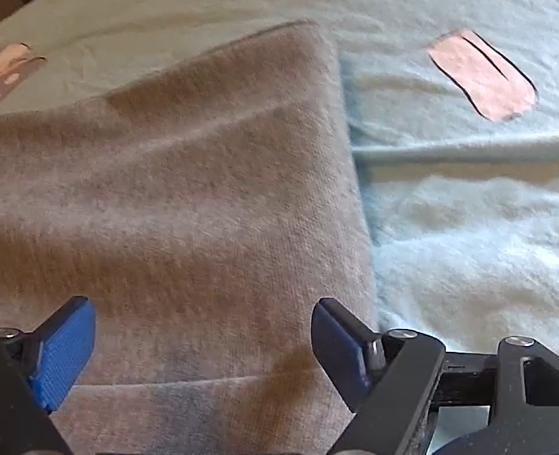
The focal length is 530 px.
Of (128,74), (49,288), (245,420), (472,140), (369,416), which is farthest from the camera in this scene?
(128,74)

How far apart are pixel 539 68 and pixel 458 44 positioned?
53 mm

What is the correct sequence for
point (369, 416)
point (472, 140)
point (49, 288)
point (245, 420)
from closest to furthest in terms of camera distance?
1. point (369, 416)
2. point (245, 420)
3. point (49, 288)
4. point (472, 140)

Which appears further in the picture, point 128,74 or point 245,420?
point 128,74

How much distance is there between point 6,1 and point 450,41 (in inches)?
55.71

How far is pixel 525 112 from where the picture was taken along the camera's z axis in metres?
0.25

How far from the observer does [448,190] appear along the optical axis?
0.24m

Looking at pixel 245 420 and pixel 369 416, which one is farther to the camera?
pixel 245 420

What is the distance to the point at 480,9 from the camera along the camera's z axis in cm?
31.4

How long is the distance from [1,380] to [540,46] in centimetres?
31.3

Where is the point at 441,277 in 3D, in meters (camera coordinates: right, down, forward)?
(0.066, 0.021, 0.209)

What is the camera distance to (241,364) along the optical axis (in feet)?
0.55

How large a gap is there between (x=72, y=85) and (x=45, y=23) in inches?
6.60

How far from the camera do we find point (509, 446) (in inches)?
2.50

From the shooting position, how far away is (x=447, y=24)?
0.31 m

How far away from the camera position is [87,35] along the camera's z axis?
0.45m

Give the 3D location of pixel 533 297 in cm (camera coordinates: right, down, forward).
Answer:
(10.0, 2.8, 19.2)

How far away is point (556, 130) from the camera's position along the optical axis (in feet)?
0.77

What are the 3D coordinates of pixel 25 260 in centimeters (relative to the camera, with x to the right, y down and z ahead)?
(-10.7, 1.5, 20.8)

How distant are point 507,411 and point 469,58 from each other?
0.26 meters

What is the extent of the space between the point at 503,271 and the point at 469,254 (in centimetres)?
1.7

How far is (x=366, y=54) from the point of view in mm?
314

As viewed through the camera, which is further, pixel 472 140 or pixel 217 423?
pixel 472 140
